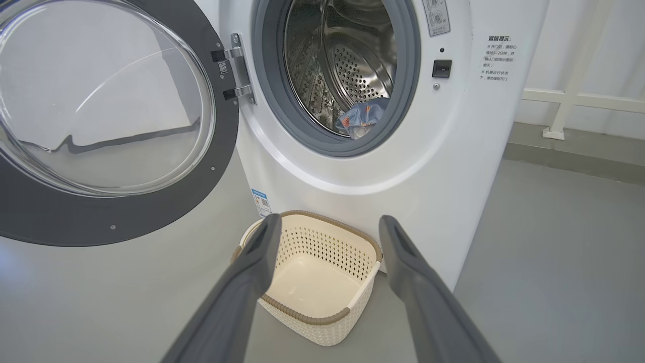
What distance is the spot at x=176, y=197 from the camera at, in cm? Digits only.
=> 48.7
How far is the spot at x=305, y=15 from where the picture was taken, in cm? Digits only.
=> 53.0
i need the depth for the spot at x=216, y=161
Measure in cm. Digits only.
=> 52.2
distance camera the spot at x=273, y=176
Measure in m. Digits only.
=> 0.610
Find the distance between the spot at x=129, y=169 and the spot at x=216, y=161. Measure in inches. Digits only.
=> 6.0
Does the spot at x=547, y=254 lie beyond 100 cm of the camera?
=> No
